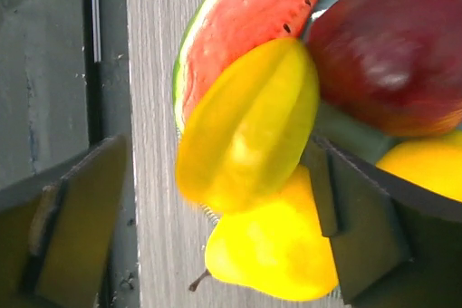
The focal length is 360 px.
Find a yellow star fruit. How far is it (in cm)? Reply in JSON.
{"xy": [246, 128], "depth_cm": 15.8}
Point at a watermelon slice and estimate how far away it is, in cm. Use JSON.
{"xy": [246, 14], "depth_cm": 19.2}
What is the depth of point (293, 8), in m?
0.20
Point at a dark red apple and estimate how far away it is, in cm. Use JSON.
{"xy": [401, 60], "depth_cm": 15.3}
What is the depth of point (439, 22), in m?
0.15
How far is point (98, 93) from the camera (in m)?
0.30
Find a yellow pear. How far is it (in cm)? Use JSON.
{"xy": [274, 255], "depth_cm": 17.1}
